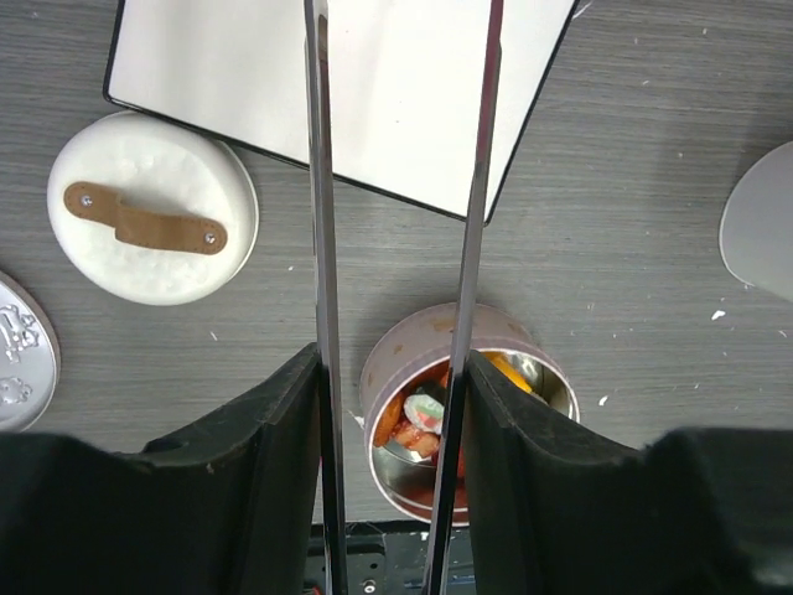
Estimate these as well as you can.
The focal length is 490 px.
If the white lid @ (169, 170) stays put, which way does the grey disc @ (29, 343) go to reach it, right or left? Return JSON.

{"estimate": "right"}

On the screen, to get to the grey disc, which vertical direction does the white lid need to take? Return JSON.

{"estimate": "down"}

